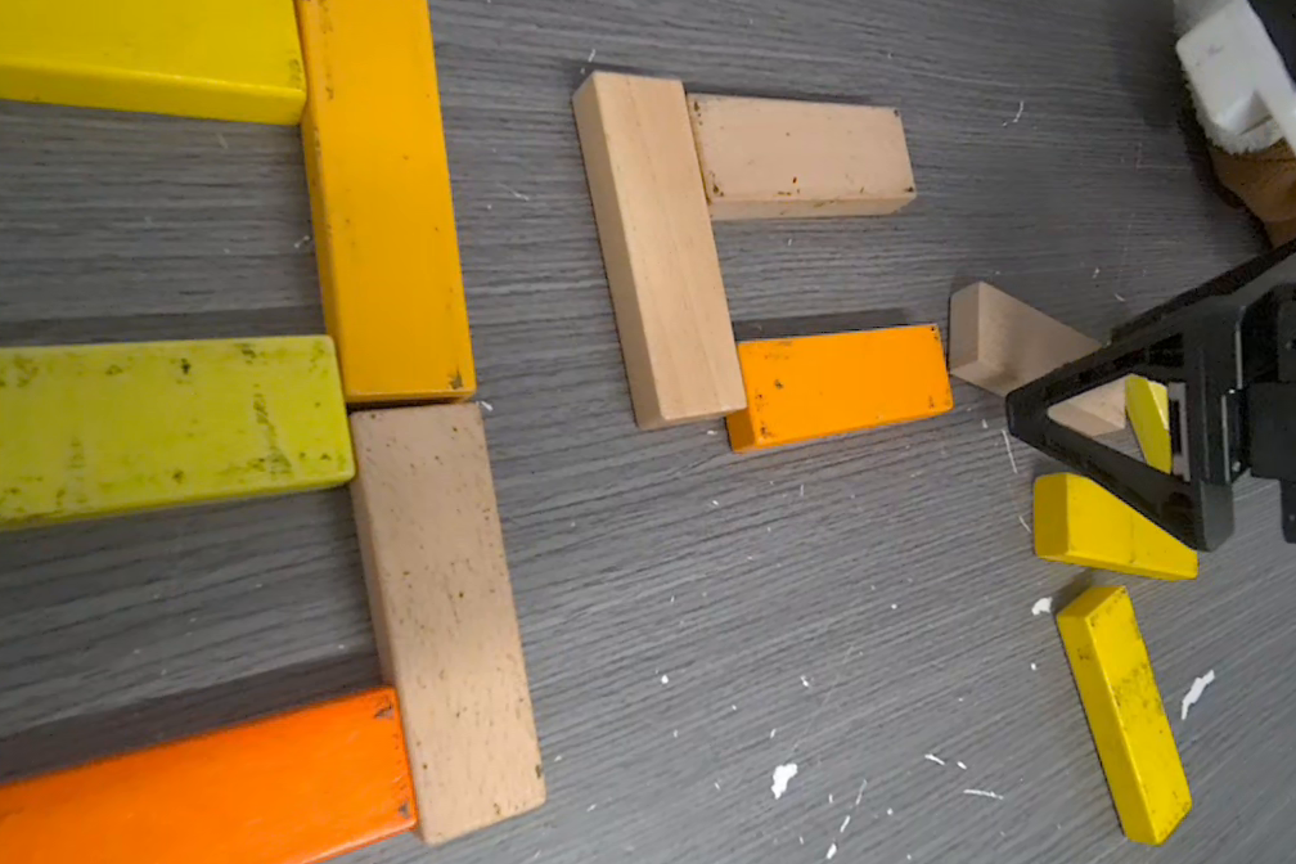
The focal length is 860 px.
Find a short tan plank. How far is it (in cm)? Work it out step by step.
Pixel: (423, 493)
Edge pixels: (375, 631), (513, 606)
Size in the image = √((513 − 375)² + (631 − 606)²) = 140 px
Real size ≈ 3.0 cm
Distance from the camera = focal length × real size / size in the image = 860 × 3.0 / 140 = 18.4 cm
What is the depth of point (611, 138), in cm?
23.0
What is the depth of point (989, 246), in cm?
34.1
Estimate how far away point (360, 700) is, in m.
0.18
